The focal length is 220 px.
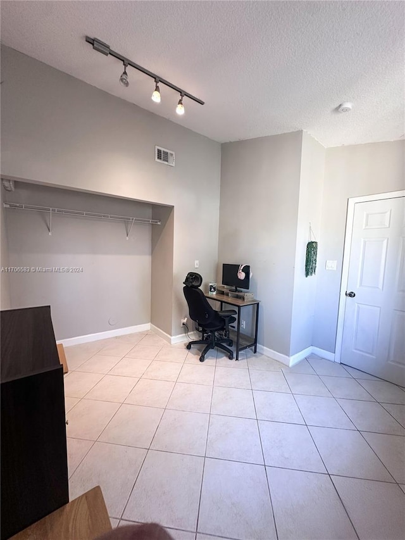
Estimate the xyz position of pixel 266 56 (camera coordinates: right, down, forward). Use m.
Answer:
(0.49, -1.65, 1.73)

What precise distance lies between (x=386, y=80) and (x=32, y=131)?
3.03m

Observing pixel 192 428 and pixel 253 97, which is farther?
pixel 253 97

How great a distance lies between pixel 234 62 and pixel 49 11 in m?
1.32

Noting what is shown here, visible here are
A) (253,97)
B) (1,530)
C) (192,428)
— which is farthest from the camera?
(253,97)

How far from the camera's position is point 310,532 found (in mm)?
1167

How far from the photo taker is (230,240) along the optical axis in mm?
3422

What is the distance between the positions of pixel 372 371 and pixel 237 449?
208 cm

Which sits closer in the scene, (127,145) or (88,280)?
(127,145)

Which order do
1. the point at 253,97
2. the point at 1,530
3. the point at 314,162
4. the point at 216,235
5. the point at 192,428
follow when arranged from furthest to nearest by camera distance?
the point at 216,235, the point at 314,162, the point at 253,97, the point at 192,428, the point at 1,530

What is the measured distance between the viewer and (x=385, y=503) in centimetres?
131

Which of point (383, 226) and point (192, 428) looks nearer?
point (192, 428)

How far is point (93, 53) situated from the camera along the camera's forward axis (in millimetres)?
1853

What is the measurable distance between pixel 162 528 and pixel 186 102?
307 centimetres

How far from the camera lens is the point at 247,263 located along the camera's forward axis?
321 centimetres

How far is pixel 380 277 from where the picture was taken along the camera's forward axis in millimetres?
2600

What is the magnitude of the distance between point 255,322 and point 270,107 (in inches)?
99.3

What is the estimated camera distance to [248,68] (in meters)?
1.86

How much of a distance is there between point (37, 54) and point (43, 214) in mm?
1535

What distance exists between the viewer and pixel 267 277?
2.99 meters

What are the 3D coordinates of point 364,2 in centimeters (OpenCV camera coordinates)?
(95, -157, 132)

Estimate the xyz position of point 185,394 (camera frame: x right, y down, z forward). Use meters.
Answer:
(-0.17, 1.22, 2.20)

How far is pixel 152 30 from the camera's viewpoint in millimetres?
1577
